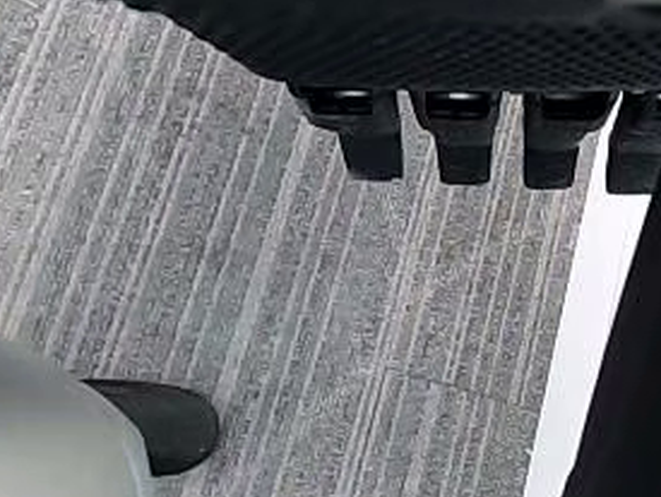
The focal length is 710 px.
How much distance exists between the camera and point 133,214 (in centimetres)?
61.3

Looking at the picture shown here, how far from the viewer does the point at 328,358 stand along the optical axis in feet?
1.995

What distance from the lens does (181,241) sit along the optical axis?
614 mm

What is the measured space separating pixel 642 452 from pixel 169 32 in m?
0.645

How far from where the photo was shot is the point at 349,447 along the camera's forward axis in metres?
0.593

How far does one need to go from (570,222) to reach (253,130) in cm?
29.8

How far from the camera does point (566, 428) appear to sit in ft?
1.884

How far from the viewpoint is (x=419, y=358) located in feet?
2.028

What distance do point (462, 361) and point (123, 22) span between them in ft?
1.276

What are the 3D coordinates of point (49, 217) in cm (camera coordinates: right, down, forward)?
(-20.2, -2.1, 60.3)

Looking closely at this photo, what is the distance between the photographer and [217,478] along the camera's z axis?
1.886ft

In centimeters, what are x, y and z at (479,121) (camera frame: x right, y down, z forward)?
(2.5, -2.2, 12.0)

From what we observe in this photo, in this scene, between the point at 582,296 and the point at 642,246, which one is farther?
the point at 582,296

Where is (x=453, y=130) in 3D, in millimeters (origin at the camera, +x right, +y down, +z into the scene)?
(21, -20, 123)

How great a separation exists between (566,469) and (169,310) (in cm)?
34.0

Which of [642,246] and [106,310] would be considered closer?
[642,246]

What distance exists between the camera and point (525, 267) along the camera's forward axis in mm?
648

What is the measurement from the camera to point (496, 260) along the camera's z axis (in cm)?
64.7

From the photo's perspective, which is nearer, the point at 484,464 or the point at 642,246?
the point at 642,246

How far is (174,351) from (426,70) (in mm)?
537

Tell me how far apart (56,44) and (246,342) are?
0.270 meters
